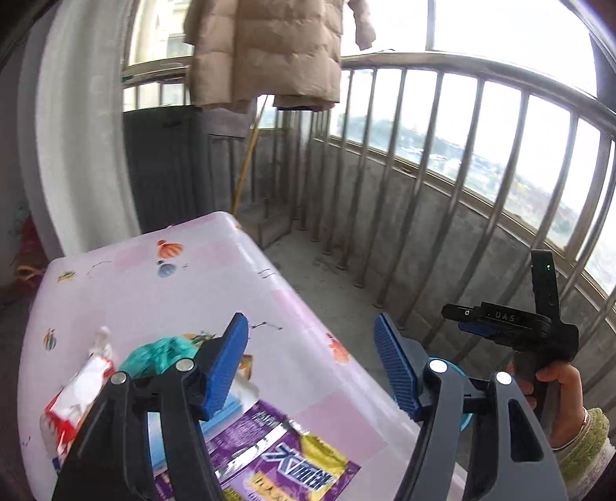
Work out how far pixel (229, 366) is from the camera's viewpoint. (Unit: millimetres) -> 84mm.
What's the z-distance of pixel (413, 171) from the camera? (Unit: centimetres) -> 80.9cm.
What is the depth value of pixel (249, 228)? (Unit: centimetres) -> 131.6cm.
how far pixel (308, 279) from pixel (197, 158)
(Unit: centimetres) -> 73.7cm.
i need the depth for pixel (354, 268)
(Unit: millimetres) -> 1217mm.
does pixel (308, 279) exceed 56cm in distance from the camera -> Yes.
